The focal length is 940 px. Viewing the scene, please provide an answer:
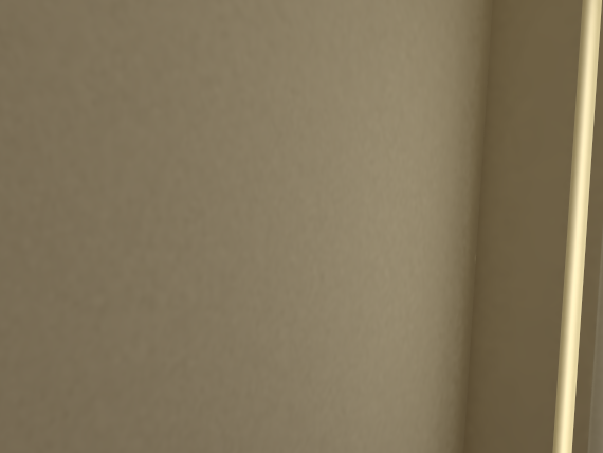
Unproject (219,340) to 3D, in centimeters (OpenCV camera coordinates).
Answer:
(-20, 28, 236)

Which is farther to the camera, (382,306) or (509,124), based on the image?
(509,124)

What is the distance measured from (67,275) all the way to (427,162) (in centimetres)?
152

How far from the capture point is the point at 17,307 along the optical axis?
1877 mm

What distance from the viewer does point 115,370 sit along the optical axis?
2089 mm

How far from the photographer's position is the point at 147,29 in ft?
6.92

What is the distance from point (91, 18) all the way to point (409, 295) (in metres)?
1.52

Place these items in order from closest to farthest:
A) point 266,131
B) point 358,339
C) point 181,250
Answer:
point 181,250 < point 266,131 < point 358,339

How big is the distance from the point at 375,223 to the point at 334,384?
51 cm

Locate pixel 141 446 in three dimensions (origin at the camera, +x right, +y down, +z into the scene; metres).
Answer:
(-0.36, 0.50, 2.16)

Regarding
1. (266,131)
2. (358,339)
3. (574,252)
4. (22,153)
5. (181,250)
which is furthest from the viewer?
(574,252)

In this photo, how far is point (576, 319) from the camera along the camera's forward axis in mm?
3382

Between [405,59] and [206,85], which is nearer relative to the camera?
[206,85]

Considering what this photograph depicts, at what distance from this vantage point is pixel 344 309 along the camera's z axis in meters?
2.79

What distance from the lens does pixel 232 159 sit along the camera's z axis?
2357 mm

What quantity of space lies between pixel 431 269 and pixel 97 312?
1.46 meters

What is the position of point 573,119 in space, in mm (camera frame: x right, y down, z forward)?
(960, -379, 3263)

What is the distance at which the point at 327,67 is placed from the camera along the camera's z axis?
2656mm

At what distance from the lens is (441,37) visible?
3.17 meters

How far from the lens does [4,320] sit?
185cm

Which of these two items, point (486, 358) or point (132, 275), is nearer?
point (132, 275)

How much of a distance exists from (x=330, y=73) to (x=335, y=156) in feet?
0.77

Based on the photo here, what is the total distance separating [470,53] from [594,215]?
0.73 metres
